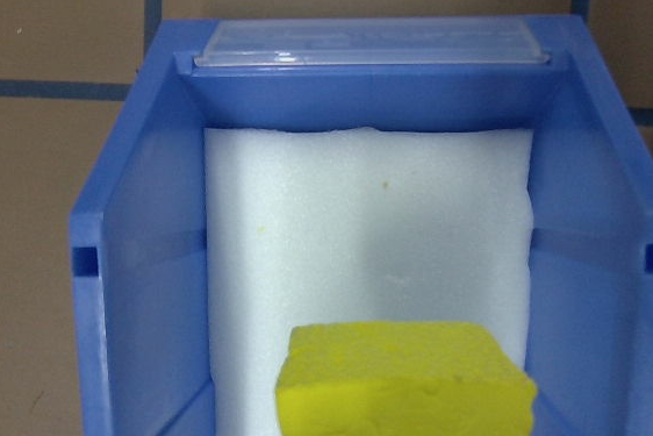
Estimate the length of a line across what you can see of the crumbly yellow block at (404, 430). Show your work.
True size ≈ 5.7 cm
Endpoints: (281, 430), (530, 430)
Size in the image = 530 - 281 = 249 px
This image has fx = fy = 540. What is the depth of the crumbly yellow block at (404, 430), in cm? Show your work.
Depth = focal length * true size / size in the image = 540 * 5.7 / 249 = 12.4 cm
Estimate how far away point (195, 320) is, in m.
0.283
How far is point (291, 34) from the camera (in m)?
0.267
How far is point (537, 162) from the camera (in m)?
0.283
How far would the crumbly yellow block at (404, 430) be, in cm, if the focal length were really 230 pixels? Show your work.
Depth = focal length * true size / size in the image = 230 * 5.7 / 249 = 5.3 cm
